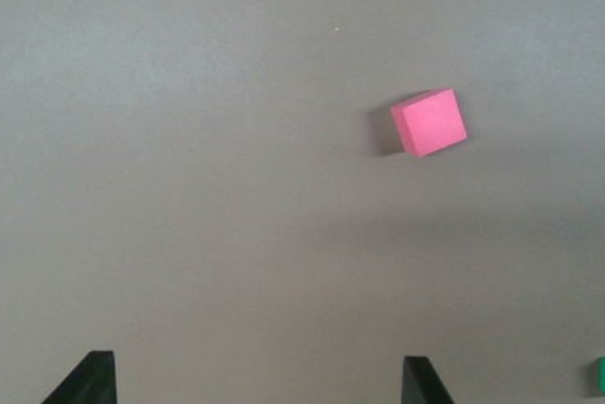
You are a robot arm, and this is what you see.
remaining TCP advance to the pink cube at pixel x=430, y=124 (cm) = 39.4
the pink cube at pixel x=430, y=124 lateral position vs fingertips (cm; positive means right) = 16.7
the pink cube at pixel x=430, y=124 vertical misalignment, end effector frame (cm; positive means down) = -11.1
